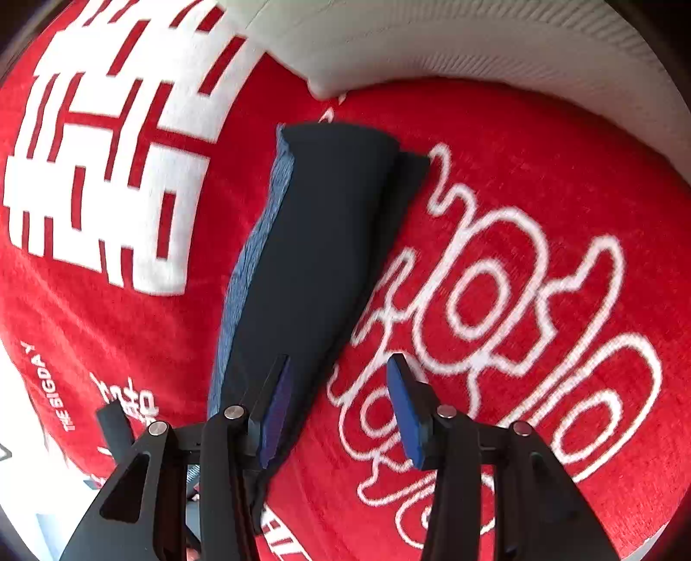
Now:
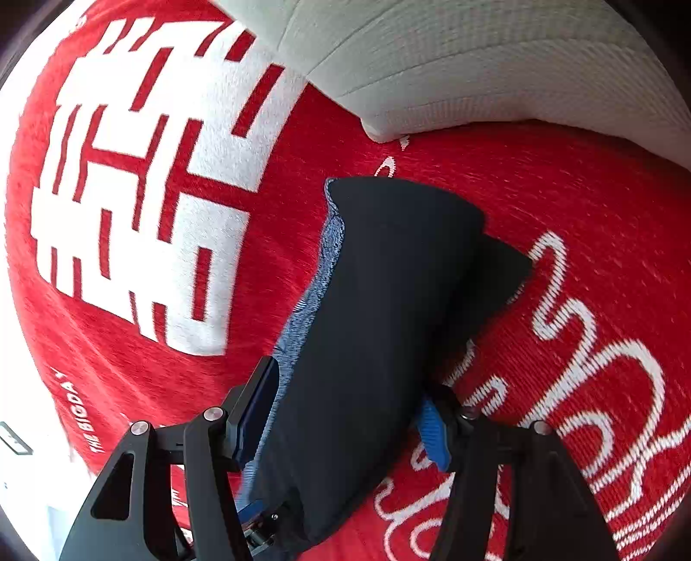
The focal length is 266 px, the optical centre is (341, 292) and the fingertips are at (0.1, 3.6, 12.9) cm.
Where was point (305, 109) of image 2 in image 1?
[261, 74]
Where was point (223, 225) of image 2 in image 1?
[186, 171]
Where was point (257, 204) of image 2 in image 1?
[216, 152]
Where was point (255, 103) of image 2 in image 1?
[220, 67]
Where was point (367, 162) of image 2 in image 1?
[311, 114]
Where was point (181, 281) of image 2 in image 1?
[147, 222]
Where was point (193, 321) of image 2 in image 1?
[157, 261]
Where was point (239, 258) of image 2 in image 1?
[199, 199]
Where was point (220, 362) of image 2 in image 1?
[181, 300]
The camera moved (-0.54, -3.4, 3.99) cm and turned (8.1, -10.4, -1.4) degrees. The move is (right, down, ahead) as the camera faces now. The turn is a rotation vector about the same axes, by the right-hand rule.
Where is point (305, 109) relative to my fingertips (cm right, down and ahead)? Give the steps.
In image 1: (261, 74)
Lens distortion: too large to triangulate
Depth by eye ≈ 19.2 cm
Right of the camera ≈ -3.1 cm
Down from the camera ≈ -16.1 cm
Offset = (right, down, depth) − fingertips = (-3.1, -16.1, 19.2) − (0.1, 3.6, 12.9) = (-3.2, -19.7, 6.3) cm
Would closing now pinch that exact spot? no
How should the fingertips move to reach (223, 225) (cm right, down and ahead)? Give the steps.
In image 1: (186, 171)
Lens distortion: too large to triangulate
Depth by eye ≈ 22.8 cm
Right of the camera ≈ -11.1 cm
Down from the camera ≈ -6.3 cm
Offset = (right, down, depth) − fingertips = (-11.1, -6.3, 22.8) − (0.1, 3.6, 12.9) = (-11.2, -9.9, 9.9) cm
Would closing now pinch that exact spot? no
